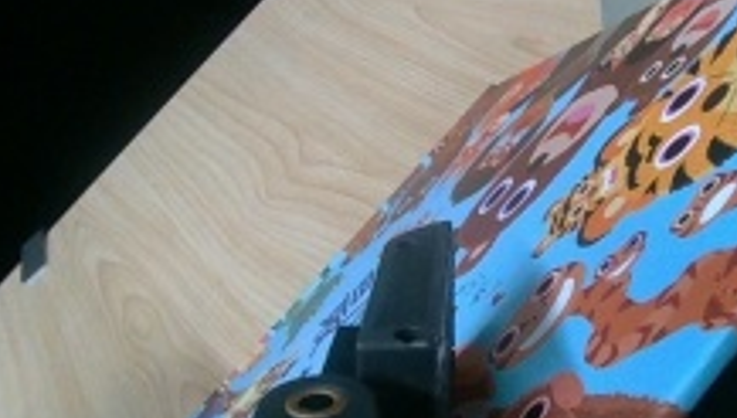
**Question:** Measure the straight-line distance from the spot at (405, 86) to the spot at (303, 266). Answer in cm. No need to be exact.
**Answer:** 11

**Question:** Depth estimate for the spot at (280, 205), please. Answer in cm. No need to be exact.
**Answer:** 39

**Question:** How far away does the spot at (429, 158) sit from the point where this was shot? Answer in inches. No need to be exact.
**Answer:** 12

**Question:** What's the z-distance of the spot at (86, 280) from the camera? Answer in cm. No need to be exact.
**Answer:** 47

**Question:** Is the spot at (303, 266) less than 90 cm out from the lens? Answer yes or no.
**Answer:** Yes

